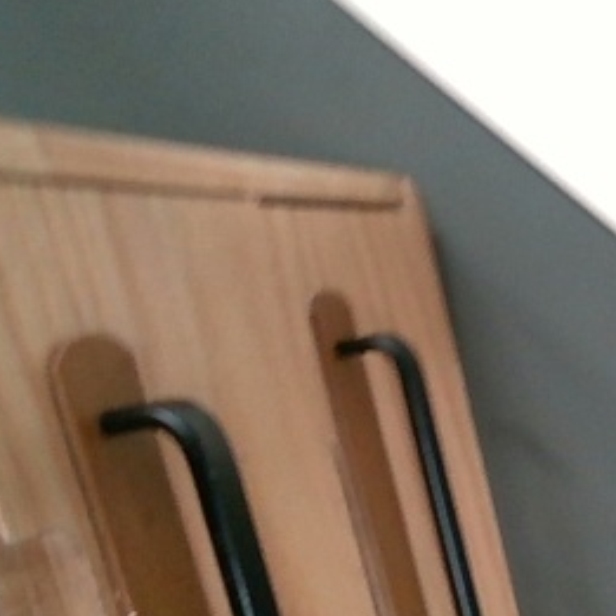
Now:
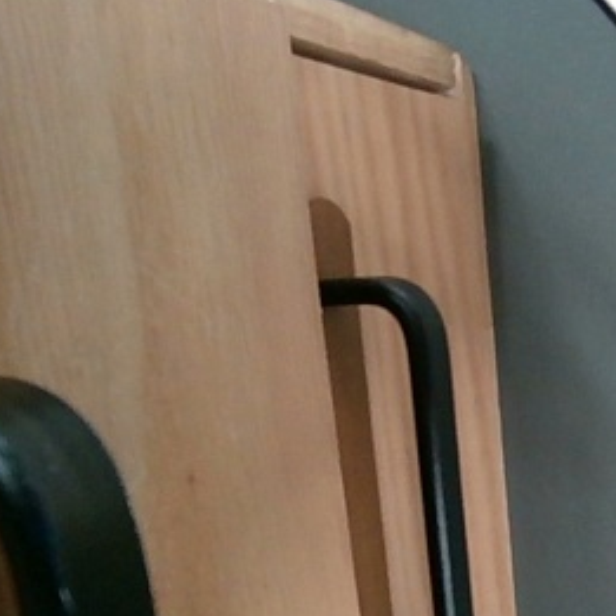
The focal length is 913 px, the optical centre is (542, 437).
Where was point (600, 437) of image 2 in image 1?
[546, 430]
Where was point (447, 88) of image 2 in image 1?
[401, 203]
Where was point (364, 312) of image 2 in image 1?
[366, 358]
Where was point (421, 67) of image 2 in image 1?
[382, 193]
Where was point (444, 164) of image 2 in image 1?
[407, 256]
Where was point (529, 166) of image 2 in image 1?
[467, 248]
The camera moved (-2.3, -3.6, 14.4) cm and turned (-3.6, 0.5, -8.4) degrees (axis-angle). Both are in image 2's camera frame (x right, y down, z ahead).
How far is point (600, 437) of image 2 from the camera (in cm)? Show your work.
Match in image 1: (546, 430)
Lens distortion: small
Corrected for the turn = (546, 430) rotated by (3.6, -0.5, 8.4) degrees = (543, 373)
Parallax in y = 373 - 437 = -64 px
Pixels from centre = 373 - 437 = -64 px
Depth = (focal length * move down - pixels from centre * move ahead) / parallax = (913 * (-3.6) - (-64) * 14.4) / (-64) = (-3286.8 - (-921.6)) / (-64) = -2365.2 / (-64) = 37.0 cm
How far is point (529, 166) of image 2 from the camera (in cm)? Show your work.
Match in image 1: (467, 248)
Lens distortion: small
Corrected for the turn = (467, 248) rotated by (3.6, -0.5, 8.4) degrees = (491, 178)
Parallax in x = 491 - 529 = -38 px
Pixels from centre = 491 - 542 = -51 px
Depth = (focal length * move right - pixels from centre * move ahead) / parallax = (913 * (-2.3) - (-51) * 14.4) / (-38) = (-2099.9 - (-734.4)) / (-38) = -1365.5 / (-38) = 35.9 cm
